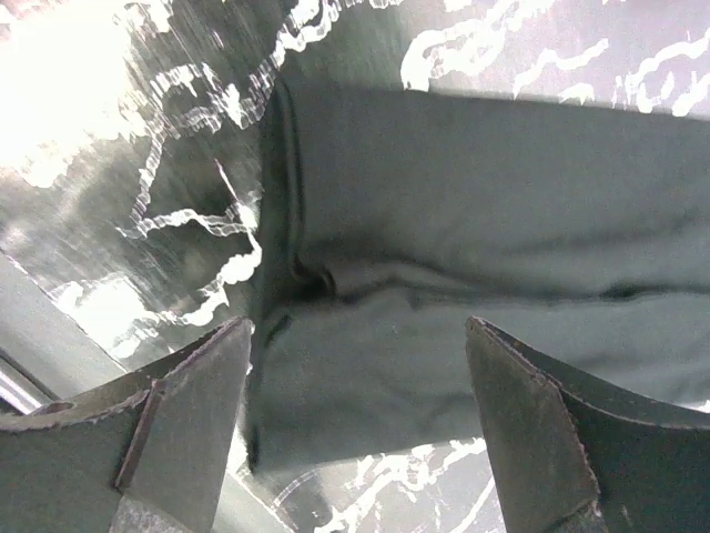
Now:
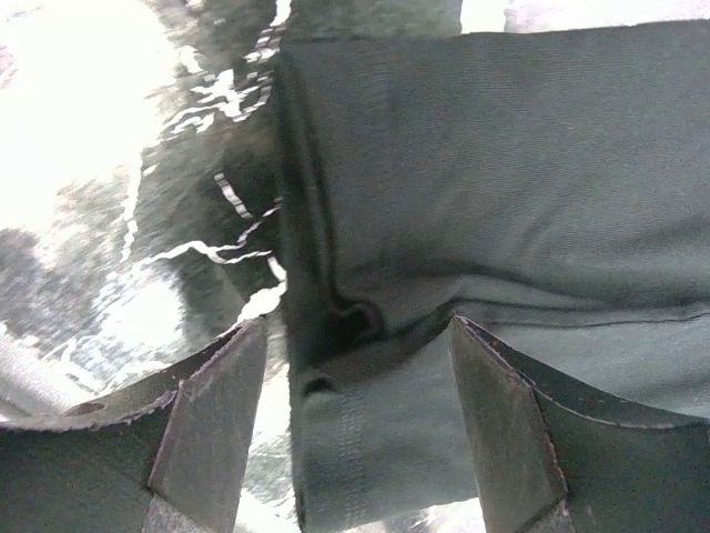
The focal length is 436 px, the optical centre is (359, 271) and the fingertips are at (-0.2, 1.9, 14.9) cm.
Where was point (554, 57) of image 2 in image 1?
[460, 112]
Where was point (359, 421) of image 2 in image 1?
[309, 374]
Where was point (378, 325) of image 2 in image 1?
[332, 293]
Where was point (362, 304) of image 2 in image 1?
[320, 276]
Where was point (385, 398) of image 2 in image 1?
[332, 355]
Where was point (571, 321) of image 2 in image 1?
[473, 303]
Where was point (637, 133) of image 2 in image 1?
[516, 171]
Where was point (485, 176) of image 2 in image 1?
[412, 189]
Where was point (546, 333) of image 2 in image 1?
[454, 310]
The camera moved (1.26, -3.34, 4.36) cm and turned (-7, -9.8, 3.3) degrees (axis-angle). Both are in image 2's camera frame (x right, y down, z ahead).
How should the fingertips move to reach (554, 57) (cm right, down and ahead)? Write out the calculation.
In image 1: (460, 112)
Lens distortion: small
With the camera's turn undone = (460, 112) rotated by (7, 9.8, -3.3) degrees = (539, 28)
Shift in y = 28 - 57 = -29 px
Pixels from centre = 28 - 271 = -243 px
Depth = (focal length * move down - pixels from centre * move ahead) / shift = (436 * (-3.34) - (-243) * 4.36) / (-29) = (-1456.24 - (-1059.48)) / (-29) = -396.76 / (-29) = 13.7 cm
Right of the camera = (x - centre x) * depth / focal length = (554 - 359) * 13.7 / 436 = 6.1 cm
Down from the camera = (y - centre y) * depth / focal length = (57 - 271) * 13.7 / 436 = -6.7 cm
Offset = (right, down, depth) - fingertips = (6.1, -6.7, 13.7) - (-0.2, 1.9, 14.9) = (6.3, -8.6, -1.2) cm
Between the fingers? no
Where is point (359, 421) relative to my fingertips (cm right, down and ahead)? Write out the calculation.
In image 1: (309, 374)
Lens distortion: small
With the camera's turn undone = (309, 374) rotated by (7, 9.8, -3.3) degrees = (388, 319)
Shift in y = 319 - 421 = -102 px
Pixels from centre = 319 - 271 = 48 px
Depth = (focal length * move down - pixels from centre * move ahead) / shift = (436 * (-3.34) - 48 * 4.36) / (-102) = (-1456.24 - 209.28) / (-102) = -1665.52 / (-102) = 16.3 cm
Right of the camera = (x - centre x) * depth / focal length = (359 - 359) * 16.3 / 436 = 0.0 cm
Down from the camera = (y - centre y) * depth / focal length = (421 - 271) * 16.3 / 436 = 5.6 cm
Offset = (right, down, depth) - fingertips = (0.0, 5.6, 16.3) - (-0.2, 1.9, 14.9) = (0.2, 3.7, 1.4) cm
Between the fingers? no
